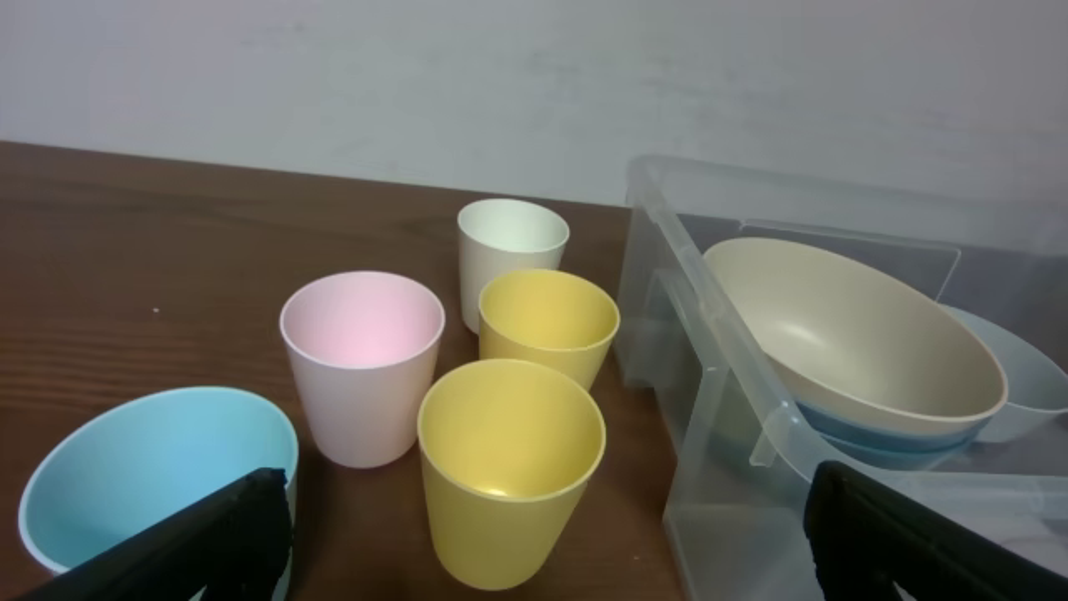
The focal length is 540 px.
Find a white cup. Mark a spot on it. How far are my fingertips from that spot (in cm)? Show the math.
Where the fingertips would meet: pixel (532, 493), depth: about 9.5 cm
White cup: pixel (513, 232), depth: about 39.0 cm
Ahead = object depth - fingertip depth = 39.0 - 9.5 = 29.5 cm
Right of the fingertips: about -1.7 cm
Down from the fingertips: about -8.3 cm
Distance = sqrt(ahead^2 + right^2 + down^2) = sqrt(29.5^2 + (-1.7)^2 + (-8.3)^2) = 30.7 cm
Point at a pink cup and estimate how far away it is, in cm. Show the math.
Position in the image: (361, 319)
Edges: (362, 272), (362, 466)
Apparent size = 466 - 272 = 194 px
Physical size: about 10.0 cm
Distance = focal length * physical size / apparent size = 540 * 10.0 / 194 = 27.8 cm
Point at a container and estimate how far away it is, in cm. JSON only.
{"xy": [977, 251], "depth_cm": 42.2}
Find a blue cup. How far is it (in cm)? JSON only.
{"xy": [184, 439], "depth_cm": 20.9}
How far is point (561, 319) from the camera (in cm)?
32.2
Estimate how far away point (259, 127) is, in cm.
54.2
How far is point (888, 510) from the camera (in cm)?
7.4
